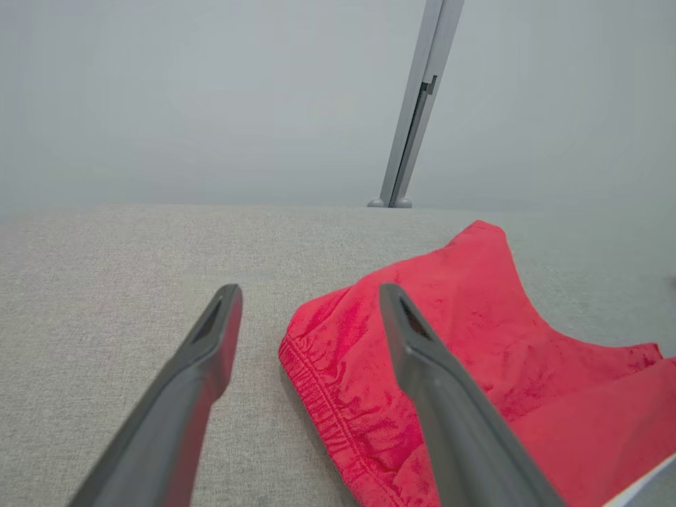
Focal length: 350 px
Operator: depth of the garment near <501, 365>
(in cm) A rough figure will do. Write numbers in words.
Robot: twenty-five centimetres
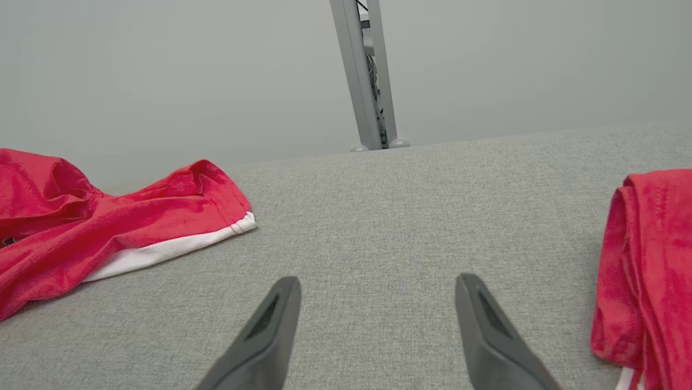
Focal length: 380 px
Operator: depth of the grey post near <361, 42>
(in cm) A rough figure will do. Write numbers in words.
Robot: sixty-two centimetres
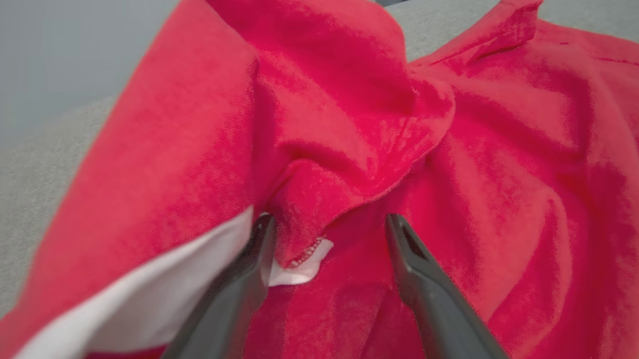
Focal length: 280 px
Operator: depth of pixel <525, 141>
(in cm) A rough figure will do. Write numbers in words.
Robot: thirteen centimetres
